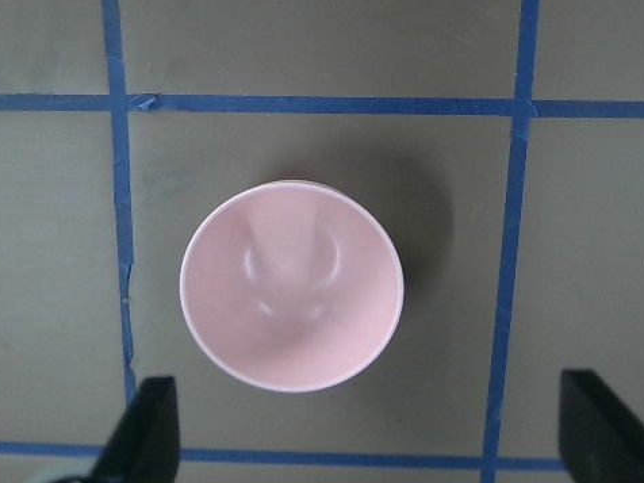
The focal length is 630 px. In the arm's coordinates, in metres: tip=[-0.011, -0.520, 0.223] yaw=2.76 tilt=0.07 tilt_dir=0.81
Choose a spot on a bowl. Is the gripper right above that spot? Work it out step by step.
Bowl: at (292, 273)
Going straight down, the gripper lands at: (350, 211)
Error right in the image ≈ -0.035 m
Error up in the image ≈ -0.046 m
Image right, in the arm's axes = (cos(yaw), sin(yaw)) = (cos(2.76), sin(2.76)) = (-0.928, 0.372)
Image up, in the arm's axes = (-sin(yaw), cos(yaw)) = (-0.372, -0.928)
Move = error right · image right + error up · image up = -0.035 · (-0.928, 0.372) + (-0.046) · (-0.372, -0.928) = (0.050, 0.030) m
New position = tip + move = (-0.011, -0.520) + (0.050, 0.030) = (0.039, -0.490) m
Length of the move = √(0.050² + 0.030²) = 0.058 m
Lined up (within 0.02 m)? 0.058 ≥ 0.02, so no
